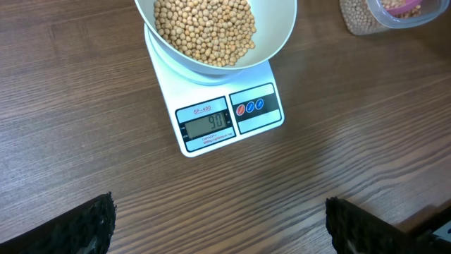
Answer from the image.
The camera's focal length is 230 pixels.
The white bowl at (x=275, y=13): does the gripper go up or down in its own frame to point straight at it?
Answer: up
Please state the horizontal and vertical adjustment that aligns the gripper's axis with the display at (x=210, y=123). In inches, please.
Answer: 0.8 in to the left and 2.0 in down
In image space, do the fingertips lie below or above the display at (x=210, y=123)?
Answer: below
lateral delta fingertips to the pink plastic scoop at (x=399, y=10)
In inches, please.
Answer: 10.9 in to the right
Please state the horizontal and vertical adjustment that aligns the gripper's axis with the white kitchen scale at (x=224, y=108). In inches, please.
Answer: 0.1 in to the left and 1.4 in down
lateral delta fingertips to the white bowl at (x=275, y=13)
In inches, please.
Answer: 2.3 in to the right
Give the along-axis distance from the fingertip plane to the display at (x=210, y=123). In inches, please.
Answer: ~7.6 in
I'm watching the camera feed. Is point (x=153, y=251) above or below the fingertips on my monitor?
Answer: below
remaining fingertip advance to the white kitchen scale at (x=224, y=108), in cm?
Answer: ~20.6 cm
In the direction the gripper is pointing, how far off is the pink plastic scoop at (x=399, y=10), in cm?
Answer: ~33.5 cm
